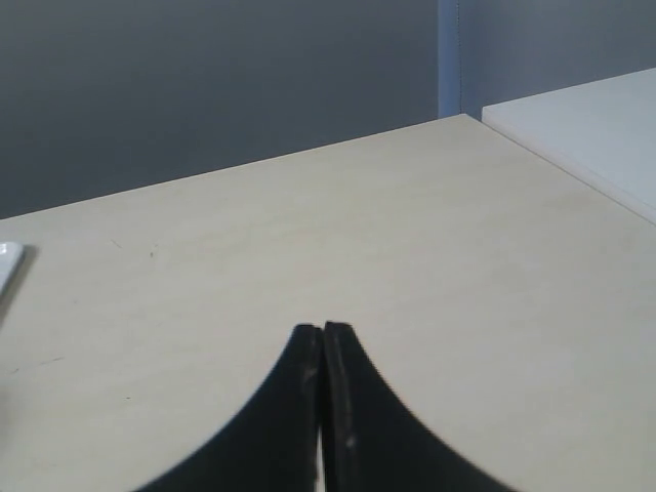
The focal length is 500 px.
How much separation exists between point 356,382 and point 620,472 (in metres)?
0.263

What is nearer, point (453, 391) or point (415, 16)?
point (453, 391)

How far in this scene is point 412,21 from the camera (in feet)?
2.918

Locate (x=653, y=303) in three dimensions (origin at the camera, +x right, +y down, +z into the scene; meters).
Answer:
(0.239, 0.058, 0.374)

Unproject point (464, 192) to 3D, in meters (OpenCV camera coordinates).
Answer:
(0.149, -0.036, 0.546)

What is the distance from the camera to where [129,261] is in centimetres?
51.4

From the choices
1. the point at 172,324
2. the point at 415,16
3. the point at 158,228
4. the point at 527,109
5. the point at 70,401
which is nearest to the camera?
the point at 70,401

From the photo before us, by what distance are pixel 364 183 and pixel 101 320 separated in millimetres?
312

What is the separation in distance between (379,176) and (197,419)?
358 mm

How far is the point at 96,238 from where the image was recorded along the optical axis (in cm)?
56.4

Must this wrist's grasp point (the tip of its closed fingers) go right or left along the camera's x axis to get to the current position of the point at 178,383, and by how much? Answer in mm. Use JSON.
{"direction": "left", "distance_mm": 106}

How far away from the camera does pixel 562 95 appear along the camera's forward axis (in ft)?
2.335

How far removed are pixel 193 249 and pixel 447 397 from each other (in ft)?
0.988

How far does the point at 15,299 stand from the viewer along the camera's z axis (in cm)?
48.3

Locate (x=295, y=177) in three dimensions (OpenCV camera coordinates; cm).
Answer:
(-3.9, -5.9, 63.1)

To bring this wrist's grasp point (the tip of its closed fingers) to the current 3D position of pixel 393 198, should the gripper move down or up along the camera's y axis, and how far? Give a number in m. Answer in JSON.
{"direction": "up", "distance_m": 0.062}

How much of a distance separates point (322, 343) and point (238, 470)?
4.2 centimetres

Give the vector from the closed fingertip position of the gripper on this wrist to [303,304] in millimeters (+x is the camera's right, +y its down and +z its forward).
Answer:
(-19, 35, 303)

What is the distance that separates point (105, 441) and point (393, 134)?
0.517 meters

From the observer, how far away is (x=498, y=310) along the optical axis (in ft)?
1.274

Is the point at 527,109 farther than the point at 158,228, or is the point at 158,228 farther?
the point at 527,109

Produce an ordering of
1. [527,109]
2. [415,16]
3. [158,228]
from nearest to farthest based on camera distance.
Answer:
[158,228] → [527,109] → [415,16]

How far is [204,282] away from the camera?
468 mm

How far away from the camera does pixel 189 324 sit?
0.422 metres

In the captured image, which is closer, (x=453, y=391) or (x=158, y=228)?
(x=453, y=391)

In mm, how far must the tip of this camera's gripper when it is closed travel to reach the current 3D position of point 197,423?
252

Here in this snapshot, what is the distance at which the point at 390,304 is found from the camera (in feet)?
1.341
